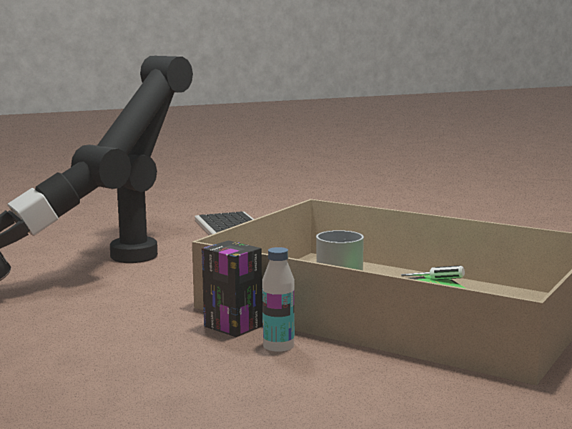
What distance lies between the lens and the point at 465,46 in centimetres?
548.3

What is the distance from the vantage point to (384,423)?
3.418 ft

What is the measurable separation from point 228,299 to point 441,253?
1.633 ft

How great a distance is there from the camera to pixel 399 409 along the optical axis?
1.079 m

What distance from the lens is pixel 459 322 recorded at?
46.86 inches

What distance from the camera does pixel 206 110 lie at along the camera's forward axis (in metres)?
4.509

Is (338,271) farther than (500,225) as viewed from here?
No

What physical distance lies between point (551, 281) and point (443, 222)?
0.744 ft

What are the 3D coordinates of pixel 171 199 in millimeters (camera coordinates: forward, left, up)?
(2327, 321, 43)

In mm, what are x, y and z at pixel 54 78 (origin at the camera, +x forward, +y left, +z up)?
(4426, 1231, 725)

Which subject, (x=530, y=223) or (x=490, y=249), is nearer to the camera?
(x=490, y=249)

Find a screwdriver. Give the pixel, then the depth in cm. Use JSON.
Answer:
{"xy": [441, 272], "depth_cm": 148.7}

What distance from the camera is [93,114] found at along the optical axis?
4.338m

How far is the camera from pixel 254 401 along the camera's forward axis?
1.103 metres

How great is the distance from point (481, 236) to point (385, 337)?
0.401 meters

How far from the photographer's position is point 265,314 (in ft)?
4.146

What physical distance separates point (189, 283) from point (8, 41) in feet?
10.317
